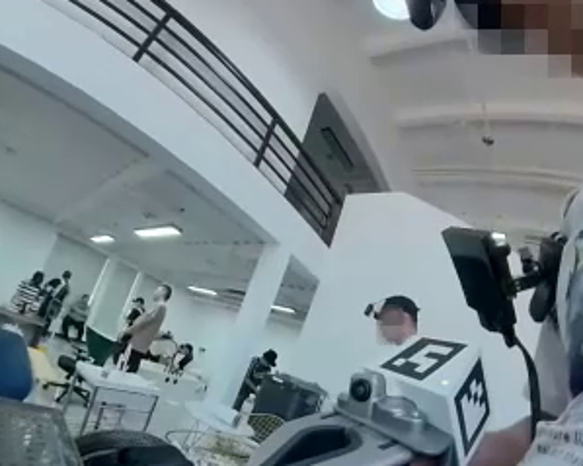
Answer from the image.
Please tell me the depth of the point at <153, 188> as seen from the camera. Give it in m. approx. 3.51 m
Can you estimate how far the point at <153, 188> is from the point at <231, 71>, in m? approx. 1.62 m
For this image, determine the depth of the point at <39, 155>. Give it in m. approx. 3.03 m
Quick one: the point at <139, 155> nearer the lens than the point at <121, 287>? Return a boolean. true
